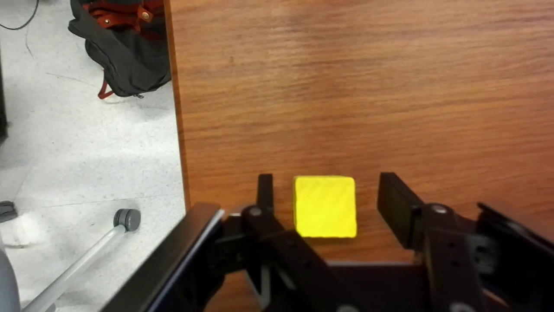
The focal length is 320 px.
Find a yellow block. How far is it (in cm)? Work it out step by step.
Location: (323, 199)
Edge pixels: (294, 206), (355, 206)
Size in the image = 355 - 294 = 61 px
Actual size: about 3.0 cm
Depth = focal length * actual size / size in the image = 320 * 3.0 / 61 = 15.7 cm
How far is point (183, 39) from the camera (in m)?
0.20
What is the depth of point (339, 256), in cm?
19.0
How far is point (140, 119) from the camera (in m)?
0.95
